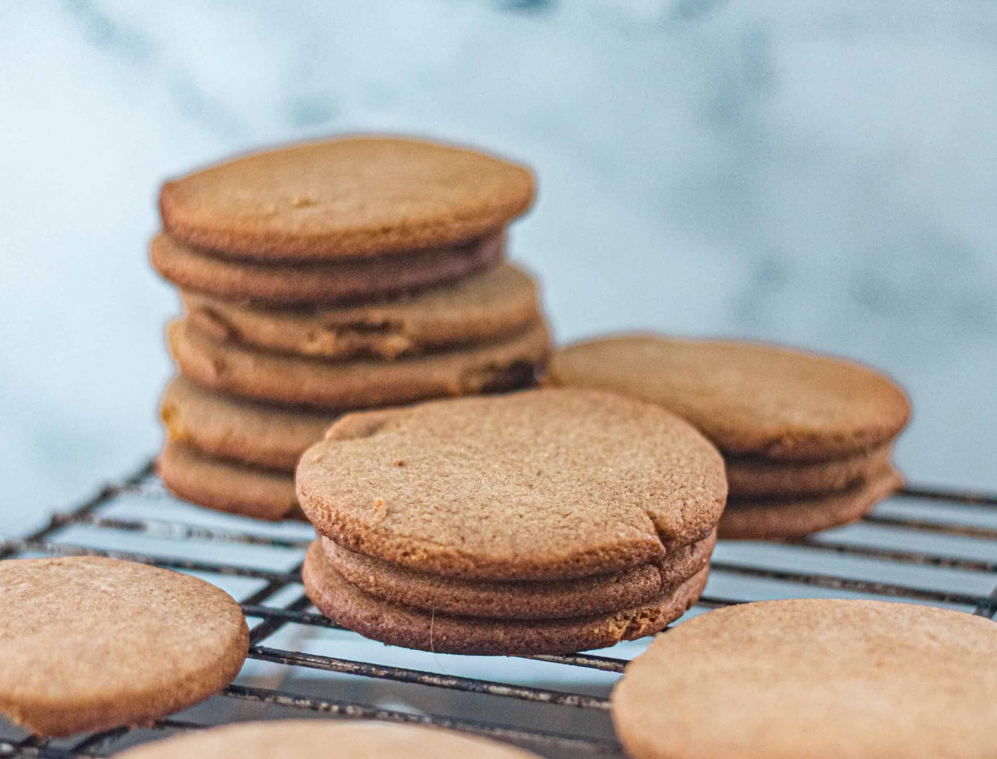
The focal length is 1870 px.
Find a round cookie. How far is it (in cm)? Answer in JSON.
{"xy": [515, 485], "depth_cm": 30.3}
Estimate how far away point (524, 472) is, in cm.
30.9
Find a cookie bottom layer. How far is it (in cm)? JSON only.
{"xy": [479, 627], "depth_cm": 29.1}
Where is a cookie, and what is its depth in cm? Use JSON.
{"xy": [322, 740], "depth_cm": 24.9}
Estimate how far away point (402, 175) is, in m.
0.360
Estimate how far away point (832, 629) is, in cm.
28.2
